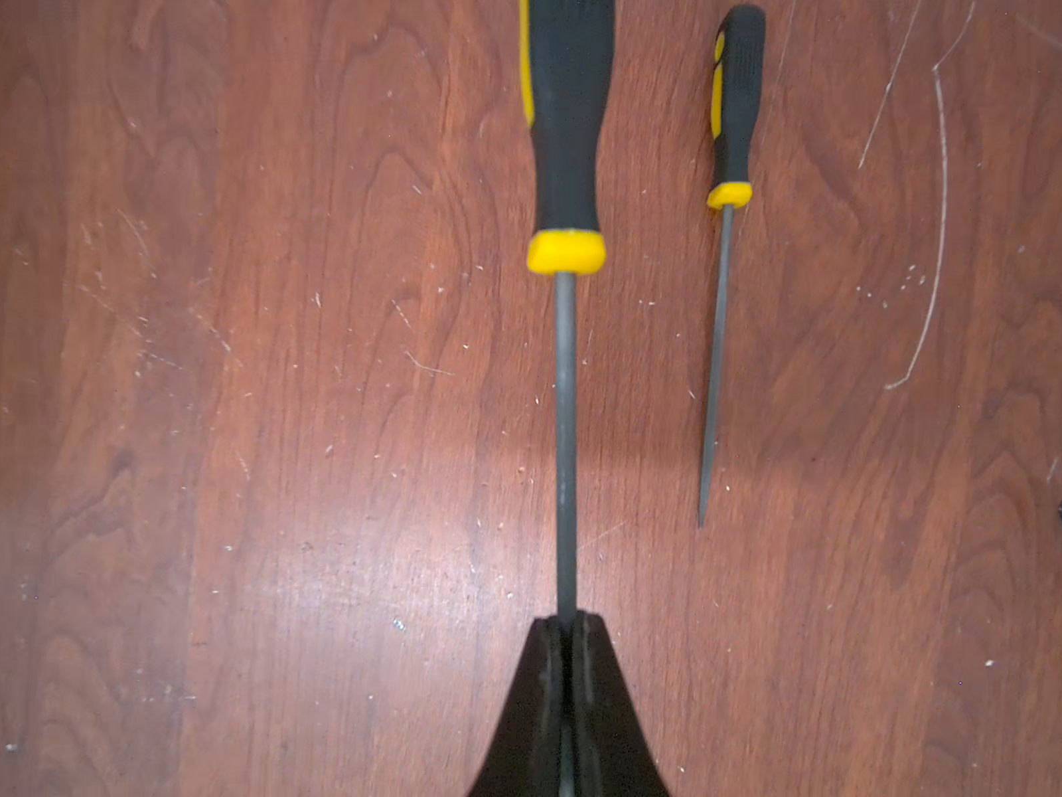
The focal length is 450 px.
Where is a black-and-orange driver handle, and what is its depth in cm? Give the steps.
Position in the image: (739, 42)
Opposite edges: (711, 105), (758, 108)
Span in the image = sqrt((758 - 711)**2 + (108 - 105)**2) = 47 px
True span ~ 1.6 cm
Distance = focal length * true span / span in the image = 450 * 1.6 / 47 = 15.3 cm
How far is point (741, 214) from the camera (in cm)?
17.3
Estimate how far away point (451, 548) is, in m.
0.179
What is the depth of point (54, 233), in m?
0.173
